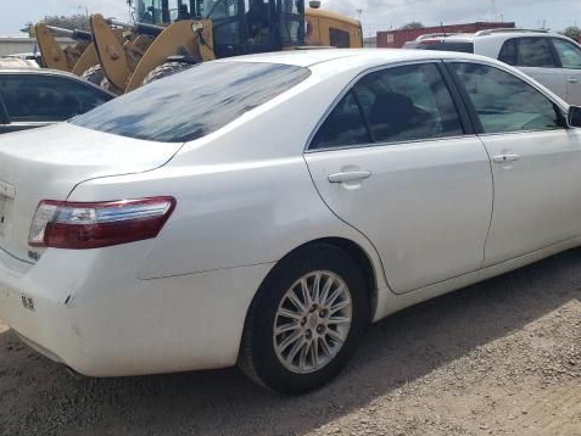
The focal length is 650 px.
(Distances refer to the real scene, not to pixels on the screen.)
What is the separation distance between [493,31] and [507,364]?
8383 mm

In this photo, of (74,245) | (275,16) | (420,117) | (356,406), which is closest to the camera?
(74,245)

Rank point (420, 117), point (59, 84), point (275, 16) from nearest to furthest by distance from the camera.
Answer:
point (420, 117) < point (59, 84) < point (275, 16)

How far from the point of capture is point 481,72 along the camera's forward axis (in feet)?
13.5

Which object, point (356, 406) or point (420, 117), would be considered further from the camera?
point (420, 117)

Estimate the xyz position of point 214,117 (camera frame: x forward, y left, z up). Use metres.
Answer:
(3.06, 0.35, 0.47)

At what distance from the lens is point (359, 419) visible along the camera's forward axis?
297cm

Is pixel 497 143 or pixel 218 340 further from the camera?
pixel 497 143

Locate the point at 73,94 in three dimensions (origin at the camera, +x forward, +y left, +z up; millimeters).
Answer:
(6350, 2097, 1197)

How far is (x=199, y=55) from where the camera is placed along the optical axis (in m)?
11.8

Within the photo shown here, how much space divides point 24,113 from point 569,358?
196 inches

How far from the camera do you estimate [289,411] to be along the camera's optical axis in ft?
10.0

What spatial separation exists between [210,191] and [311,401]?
45.9 inches

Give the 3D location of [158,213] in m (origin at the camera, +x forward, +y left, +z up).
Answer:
(2.58, 0.52, 0.02)

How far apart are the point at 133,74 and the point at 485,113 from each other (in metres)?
8.66

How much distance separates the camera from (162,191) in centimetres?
262

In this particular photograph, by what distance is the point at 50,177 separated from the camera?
2726 mm

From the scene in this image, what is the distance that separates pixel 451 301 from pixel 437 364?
912 millimetres

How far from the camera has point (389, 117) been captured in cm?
350

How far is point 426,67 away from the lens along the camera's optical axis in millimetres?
3813

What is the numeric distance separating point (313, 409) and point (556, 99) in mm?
2823

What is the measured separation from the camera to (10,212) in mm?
2938

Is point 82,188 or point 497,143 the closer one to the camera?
point 82,188
